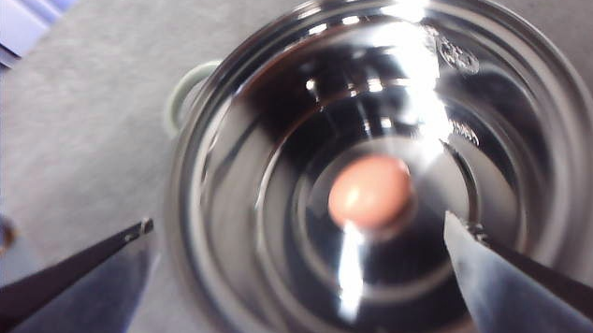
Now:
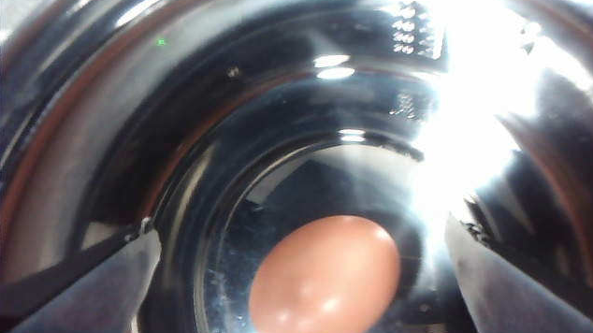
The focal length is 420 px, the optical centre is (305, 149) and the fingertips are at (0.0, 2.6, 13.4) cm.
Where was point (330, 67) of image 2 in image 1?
[377, 87]
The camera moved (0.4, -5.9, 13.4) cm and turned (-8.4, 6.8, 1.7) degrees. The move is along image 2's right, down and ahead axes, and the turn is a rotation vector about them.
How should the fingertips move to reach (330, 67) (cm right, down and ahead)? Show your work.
Match in image 1: (377, 87)
Lens distortion: small
Without the rotation = (377, 87) rotated by (8.4, -6.8, -1.7) degrees = (325, 22)
Parallax in y = 22 − 67 = -45 px
Pixels from centre = 22 − 149 = -127 px
Depth = (focal length × move down − pixels from centre × move ahead) / parallax = (420 × (-5.9) − (-127) × 13.4) / (-45) = (-2478 − (-1701.8)) / (-45) = -776.2 / (-45) = 17.2 cm
Right of the camera = (x − centre x) × depth / focal length = (330 − 305) × 17.2 / 420 = 1.0 cm
Down from the camera = (y − centre y) × depth / focal length = (67 − 149) × 17.2 / 420 = -3.4 cm
Offset = (right, down, depth) − fingertips = (1.0, -3.4, 17.2) − (0.0, 2.6, 13.4) = (1.0, -6.0, 3.8) cm
Between the fingers? no
